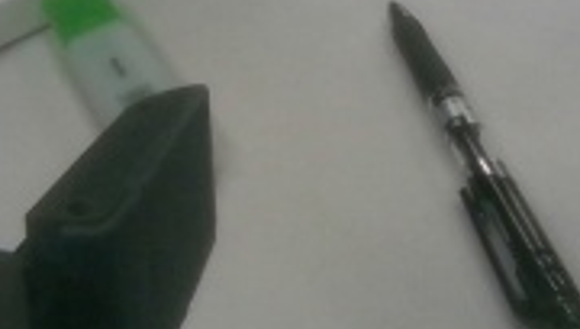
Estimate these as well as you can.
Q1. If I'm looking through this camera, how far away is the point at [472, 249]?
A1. 0.184 metres

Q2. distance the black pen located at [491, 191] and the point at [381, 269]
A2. 0.035 metres

